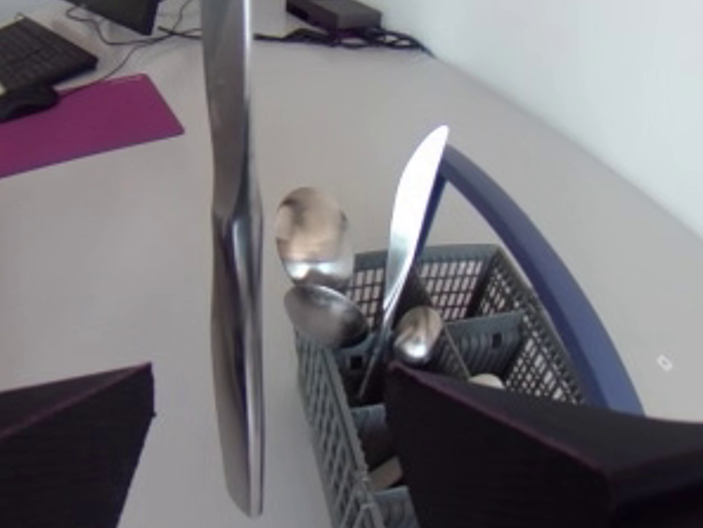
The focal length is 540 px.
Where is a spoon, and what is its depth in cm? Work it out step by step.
Position in the image: (327, 316)
Edges: (288, 296), (366, 335)
Size in the image = √((366 - 288)² + (335 - 296)²) = 87 px
True size ≈ 4.4 cm
Distance from the camera = focal length × true size / size in the image = 540 × 4.4 / 87 = 27.3 cm
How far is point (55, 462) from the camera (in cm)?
6.7
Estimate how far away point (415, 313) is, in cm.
31.4
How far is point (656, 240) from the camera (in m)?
0.576
